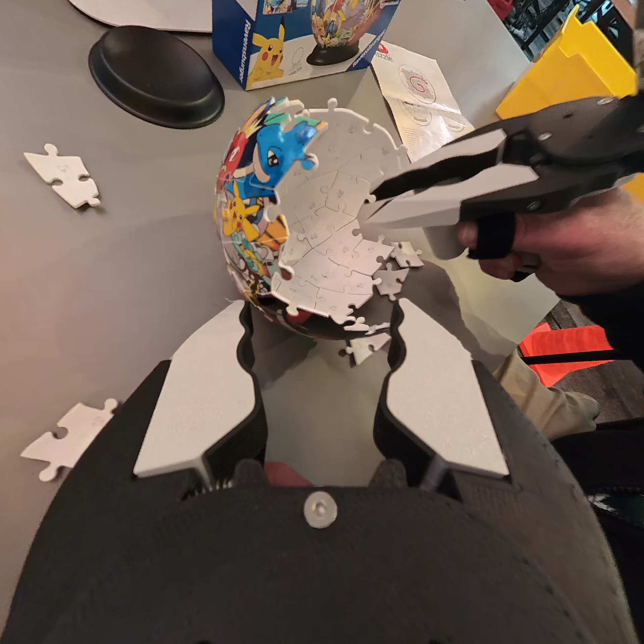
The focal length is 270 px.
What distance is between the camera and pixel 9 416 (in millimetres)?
126

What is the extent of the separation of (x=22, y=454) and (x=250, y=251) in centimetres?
13.9

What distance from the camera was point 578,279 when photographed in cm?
20.0

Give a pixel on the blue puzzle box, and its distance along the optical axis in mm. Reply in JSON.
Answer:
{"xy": [300, 38], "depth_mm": 238}

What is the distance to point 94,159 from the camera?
17.6 centimetres

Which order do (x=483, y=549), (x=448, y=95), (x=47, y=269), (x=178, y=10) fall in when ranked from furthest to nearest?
(x=448, y=95), (x=178, y=10), (x=47, y=269), (x=483, y=549)

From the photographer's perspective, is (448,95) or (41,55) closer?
(41,55)

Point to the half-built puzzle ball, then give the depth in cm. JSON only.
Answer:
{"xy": [278, 209], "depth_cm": 9.6}

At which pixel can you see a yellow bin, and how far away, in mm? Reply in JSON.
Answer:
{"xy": [571, 69], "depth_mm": 363}

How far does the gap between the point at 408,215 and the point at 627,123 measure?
11.9 centimetres

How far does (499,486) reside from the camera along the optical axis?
0.056 meters

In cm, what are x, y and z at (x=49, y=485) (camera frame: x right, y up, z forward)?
(-12.6, -7.6, 12.5)

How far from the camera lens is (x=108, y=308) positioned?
0.507 feet

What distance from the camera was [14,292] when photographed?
0.140 metres

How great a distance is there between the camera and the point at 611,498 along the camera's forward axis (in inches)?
6.95

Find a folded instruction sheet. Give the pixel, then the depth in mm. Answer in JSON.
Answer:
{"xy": [418, 90], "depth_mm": 367}

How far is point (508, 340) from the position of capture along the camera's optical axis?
28.5 centimetres

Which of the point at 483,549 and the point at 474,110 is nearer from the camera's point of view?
the point at 483,549

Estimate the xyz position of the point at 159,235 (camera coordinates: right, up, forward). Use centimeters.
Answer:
(-10.7, 5.7, 17.8)

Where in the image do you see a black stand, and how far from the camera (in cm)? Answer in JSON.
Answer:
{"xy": [153, 76], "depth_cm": 19.8}

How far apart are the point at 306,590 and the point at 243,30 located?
1.061ft
